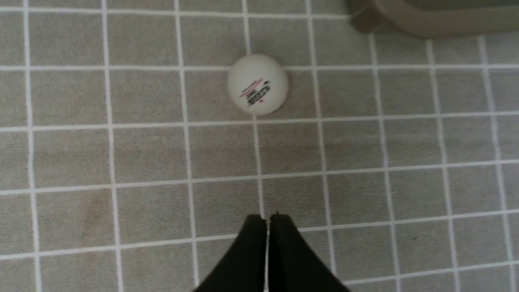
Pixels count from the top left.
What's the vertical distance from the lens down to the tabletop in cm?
25.4
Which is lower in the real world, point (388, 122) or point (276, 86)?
point (388, 122)
